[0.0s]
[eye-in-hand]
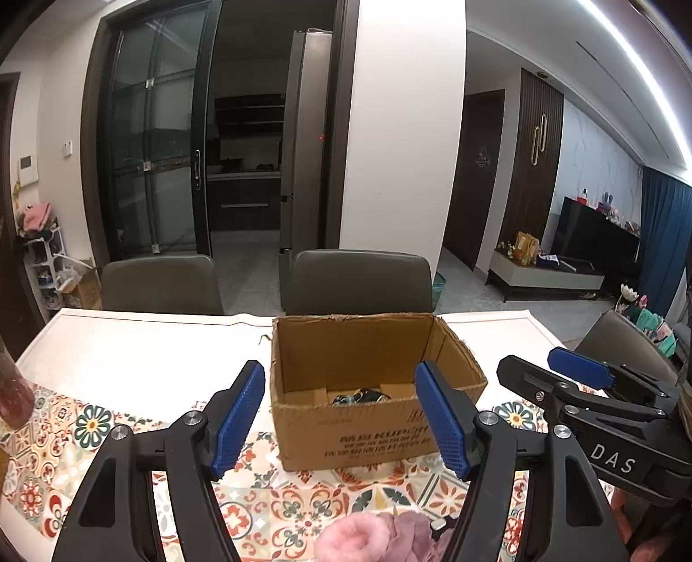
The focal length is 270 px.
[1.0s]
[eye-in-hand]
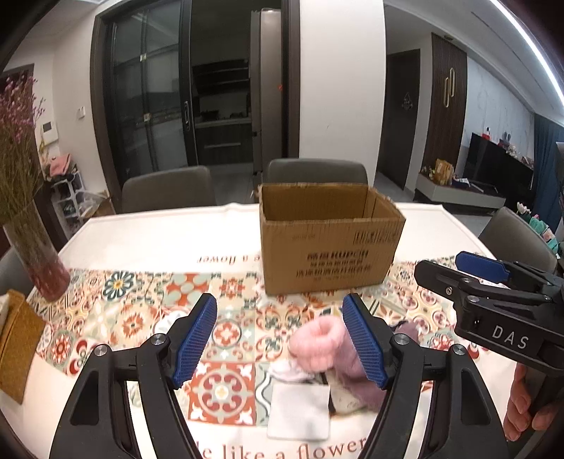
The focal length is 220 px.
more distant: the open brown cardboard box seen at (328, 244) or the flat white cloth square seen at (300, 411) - the open brown cardboard box
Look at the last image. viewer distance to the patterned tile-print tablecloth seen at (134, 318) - 0.322 m
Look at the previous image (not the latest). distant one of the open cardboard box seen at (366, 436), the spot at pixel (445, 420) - the open cardboard box seen at (366, 436)
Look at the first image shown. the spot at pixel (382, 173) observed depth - 1.275 m
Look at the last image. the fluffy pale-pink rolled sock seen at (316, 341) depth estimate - 0.238 m
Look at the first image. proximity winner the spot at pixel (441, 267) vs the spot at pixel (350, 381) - the spot at pixel (350, 381)
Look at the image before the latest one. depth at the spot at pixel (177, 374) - 0.401 m
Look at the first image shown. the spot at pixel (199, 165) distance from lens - 1.179 m
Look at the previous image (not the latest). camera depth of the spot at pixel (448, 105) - 1.128 m
